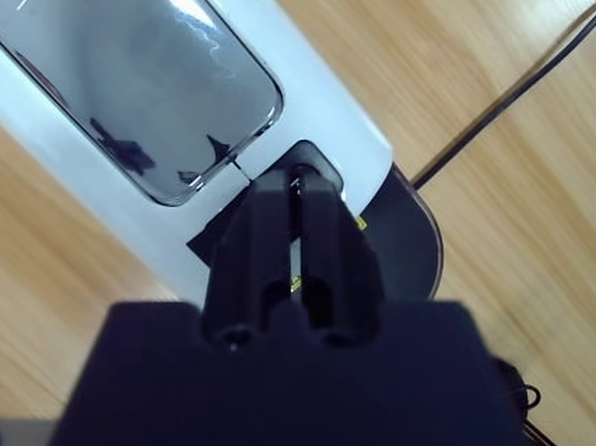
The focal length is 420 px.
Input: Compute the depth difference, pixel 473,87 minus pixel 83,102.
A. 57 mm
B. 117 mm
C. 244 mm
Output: C
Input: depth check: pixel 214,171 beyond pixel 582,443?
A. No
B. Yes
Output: A
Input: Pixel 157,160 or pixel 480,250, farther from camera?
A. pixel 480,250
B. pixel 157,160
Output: A
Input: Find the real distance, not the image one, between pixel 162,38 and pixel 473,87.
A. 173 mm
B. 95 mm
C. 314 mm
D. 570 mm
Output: C
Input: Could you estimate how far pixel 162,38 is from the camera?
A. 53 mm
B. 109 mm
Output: B
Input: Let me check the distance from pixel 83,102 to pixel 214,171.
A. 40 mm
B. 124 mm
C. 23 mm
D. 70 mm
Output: A
